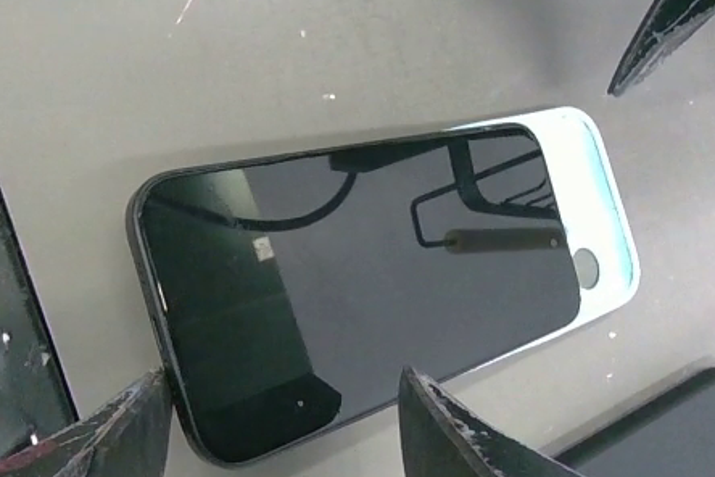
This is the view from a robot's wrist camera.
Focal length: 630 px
How far in front of the tool tip does the black phone sit along the gripper's pointing direction, ignoring sideways offset?
=> 4cm
Is the fingertip distance to the light blue phone case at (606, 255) shorter than 7.7cm?
=> nope
In the left-right direction, how far is the black phone from the fingers?
=> 2cm to the right
